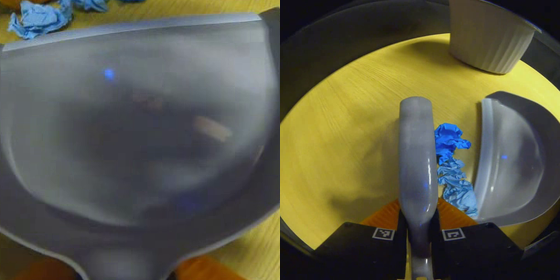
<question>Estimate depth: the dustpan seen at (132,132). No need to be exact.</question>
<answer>Around 169 millimetres.</answer>
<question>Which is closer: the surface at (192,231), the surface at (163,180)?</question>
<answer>The surface at (192,231).</answer>
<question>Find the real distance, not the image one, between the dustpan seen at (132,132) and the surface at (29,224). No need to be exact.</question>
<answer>Around 81 millimetres.</answer>
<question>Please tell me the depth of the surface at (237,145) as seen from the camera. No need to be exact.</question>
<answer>Around 156 millimetres.</answer>
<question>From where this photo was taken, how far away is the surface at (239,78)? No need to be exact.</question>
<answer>Around 165 millimetres.</answer>
